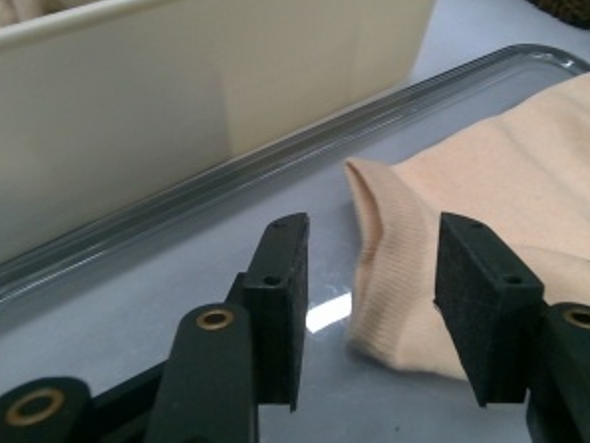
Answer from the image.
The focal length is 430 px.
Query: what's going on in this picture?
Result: a black two-fingered gripper is held open over a piece of peach ribbed fabric that looks like a sock, lying on a clear tray next to a cream-coloured bin.
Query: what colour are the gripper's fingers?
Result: they're black.
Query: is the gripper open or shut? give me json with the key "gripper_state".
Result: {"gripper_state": "open"}
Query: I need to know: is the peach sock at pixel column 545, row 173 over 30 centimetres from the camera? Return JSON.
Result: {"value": false}
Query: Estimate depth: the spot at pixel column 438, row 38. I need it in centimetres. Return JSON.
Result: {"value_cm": 23.0}
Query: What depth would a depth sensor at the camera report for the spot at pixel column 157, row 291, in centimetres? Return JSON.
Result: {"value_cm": 14.8}
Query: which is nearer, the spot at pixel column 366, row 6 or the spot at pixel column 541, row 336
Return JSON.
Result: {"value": "spot at pixel column 541, row 336"}
